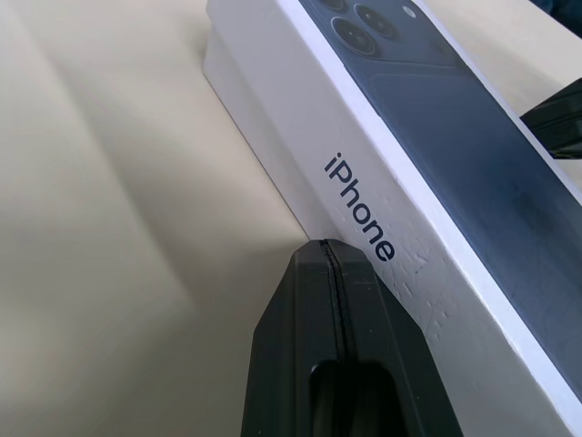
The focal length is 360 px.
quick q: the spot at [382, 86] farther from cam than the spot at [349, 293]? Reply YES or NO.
YES
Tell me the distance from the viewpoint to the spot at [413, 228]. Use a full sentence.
Seen from the camera, the spot at [413, 228] lies at a depth of 0.076 metres.
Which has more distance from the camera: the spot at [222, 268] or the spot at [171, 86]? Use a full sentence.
In terms of distance to the camera, between the spot at [171, 86] and the spot at [222, 268] the larger belongs to the spot at [171, 86].
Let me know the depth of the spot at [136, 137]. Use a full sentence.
By my estimate, the spot at [136, 137] is 0.104 metres from the camera.
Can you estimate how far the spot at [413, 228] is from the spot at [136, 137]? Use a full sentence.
Measured in 3D, the distance from the spot at [136, 137] to the spot at [413, 228] is 0.080 metres.
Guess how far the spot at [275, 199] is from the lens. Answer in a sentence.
The distance from the camera to the spot at [275, 199] comes out to 0.113 metres.
